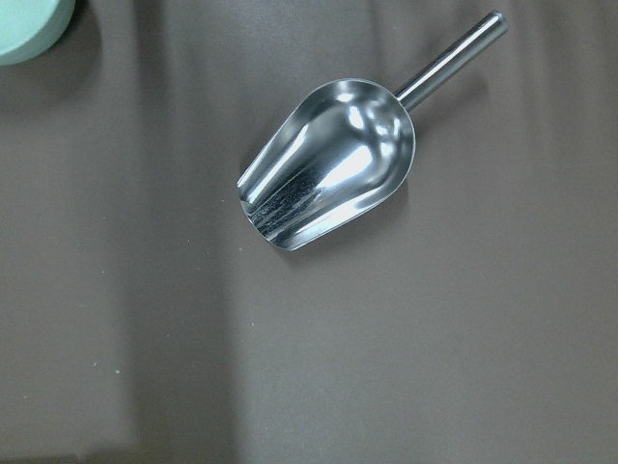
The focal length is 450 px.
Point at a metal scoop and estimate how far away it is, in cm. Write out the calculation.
Pixel: (328, 163)
Edges: (337, 80), (414, 157)
Apparent size = √((414 - 337)² + (157 - 80)²) = 109 px
Real size ≈ 8.0 cm
Distance = focal length · real size / apparent size = 450 · 8.0 / 109 = 33.0 cm
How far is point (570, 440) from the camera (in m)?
0.368
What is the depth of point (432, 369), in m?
0.368
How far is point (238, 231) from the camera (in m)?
0.368
